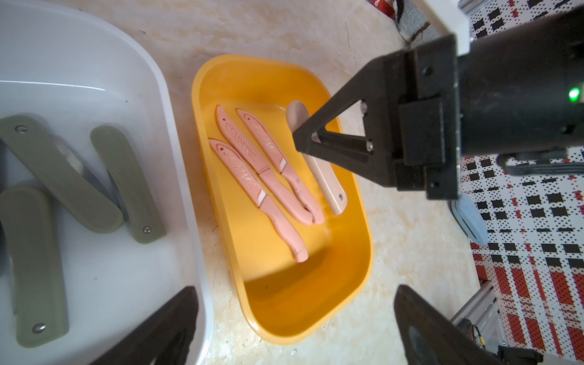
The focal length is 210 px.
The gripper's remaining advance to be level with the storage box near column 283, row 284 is 100 mm.
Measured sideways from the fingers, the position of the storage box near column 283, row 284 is 12 mm left.
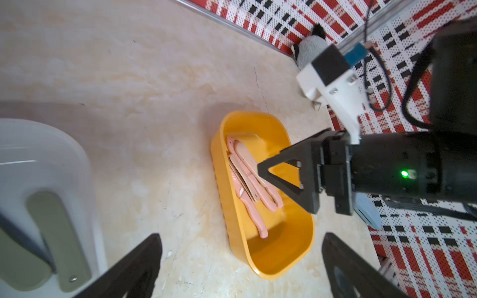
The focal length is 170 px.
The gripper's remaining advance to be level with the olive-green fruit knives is 52 mm.
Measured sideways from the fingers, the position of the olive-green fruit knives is 187 mm left.
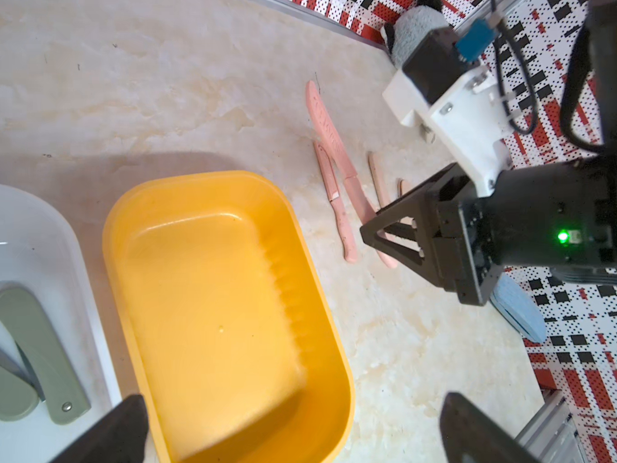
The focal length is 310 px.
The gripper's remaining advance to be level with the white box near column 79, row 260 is 107 mm.
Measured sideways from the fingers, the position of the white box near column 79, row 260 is 137 mm left.
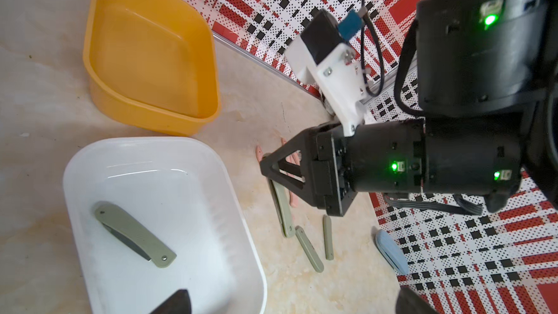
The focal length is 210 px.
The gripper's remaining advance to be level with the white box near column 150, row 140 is 186 mm.
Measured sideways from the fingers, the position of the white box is 170 mm left.
